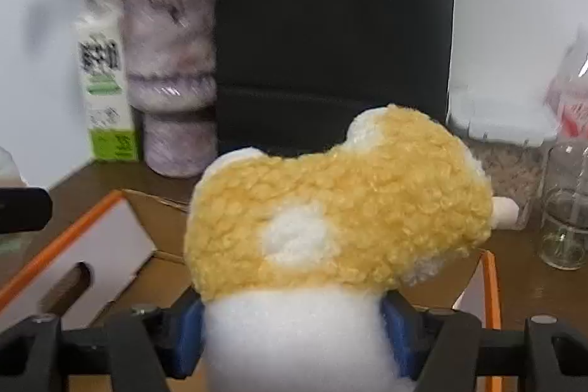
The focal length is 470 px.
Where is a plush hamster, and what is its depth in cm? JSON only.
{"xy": [297, 247], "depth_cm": 11.1}
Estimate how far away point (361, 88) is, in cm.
46.6
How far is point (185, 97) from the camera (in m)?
0.543
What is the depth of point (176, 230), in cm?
43.1
